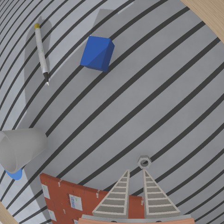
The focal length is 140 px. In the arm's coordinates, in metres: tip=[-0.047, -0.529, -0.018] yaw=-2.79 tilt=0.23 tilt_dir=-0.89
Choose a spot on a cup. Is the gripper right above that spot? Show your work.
Cup: pixel (21, 146)
Going straight down, the gripper lands at: (139, 153)
Gap right in the picture ~ -0.169 m
Gap up in the picture ~ 0.021 m
Picture right, in the arm's axes = (cos(yaw), sin(yaw)) = (cos(-2.79), sin(-2.79)) = (-0.939, -0.344)
Picture up, in the arm's axes = (-sin(yaw), cos(yaw)) = (0.344, -0.939)
Move = gap right * picture right + gap up * picture up = -0.169 * (-0.939, -0.344) + 0.021 * (0.344, -0.939) = (0.166, 0.038) m
Goal = tip + move = (-0.047, -0.529) + (0.166, 0.038) = (0.119, -0.491) m
Length of the move = sqrt(0.166**2 + 0.038**2) = 0.170 m
Lined up (within 0.02 m)? 0.170 >= 0.02, so no
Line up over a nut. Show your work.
Nut: pixel (143, 165)
Going straight down, the gripper lands at: (139, 153)
Gap right in the picture ~ 0.008 m
Gap up in the picture ~ -0.019 m
Picture right, in the arm's axes = (cos(yaw), sin(yaw)) = (cos(-2.79), sin(-2.79)) = (-0.939, -0.344)
Picture up, in the arm's axes = (-sin(yaw), cos(yaw)) = (0.344, -0.939)
Move = gap right * picture right + gap up * picture up = 0.008 * (-0.939, -0.344) + (-0.019) * (0.344, -0.939) = (-0.014, 0.015) m
Goal = tip + move = (-0.047, -0.529) + (-0.014, 0.015) = (-0.061, -0.514) m
Length of the move = sqrt((-0.014)**2 + 0.015**2) = 0.021 m
Lined up already (within 0.02 m)? 0.021 >= 0.02, so no
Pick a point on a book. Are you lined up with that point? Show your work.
Book: pixel (79, 200)
Going straight down, the gripper lands at: (139, 153)
Gap right in the picture ~ -0.117 m
Gap up in the picture ~ -0.110 m
Picture right, in the arm's axes = (cos(yaw), sin(yaw)) = (cos(-2.79), sin(-2.79)) = (-0.939, -0.344)
Picture up, in the arm's axes = (-sin(yaw), cos(yaw)) = (0.344, -0.939)
Move = gap right * picture right + gap up * picture up = -0.117 * (-0.939, -0.344) + (-0.110) * (0.344, -0.939) = (0.072, 0.144) m
Goal = tip + move = (-0.047, -0.529) + (0.072, 0.144) = (0.025, -0.385) m
Length of the move = sqrt(0.072**2 + 0.144**2) = 0.161 m
Lined up (within 0.02 m)? 0.161 >= 0.02, so no
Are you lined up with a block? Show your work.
Block: pixel (97, 53)
Going straight down, the gripper lands at: (139, 153)
Gap right in the picture ~ -0.056 m
Gap up in the picture ~ 0.150 m
Picture right, in the arm's axes = (cos(yaw), sin(yaw)) = (cos(-2.79), sin(-2.79)) = (-0.939, -0.344)
Picture up, in the arm's axes = (-sin(yaw), cos(yaw)) = (0.344, -0.939)
Move = gap right * picture right + gap up * picture up = -0.056 * (-0.939, -0.344) + 0.150 * (0.344, -0.939) = (0.104, -0.122) m
Goal = tip + move = (-0.047, -0.529) + (0.104, -0.122) = (0.057, -0.651) m
Length of the move = sqrt(0.104**2 + (-0.122)**2) = 0.160 m
Lined up (within 0.02 m)? 0.160 >= 0.02, so no
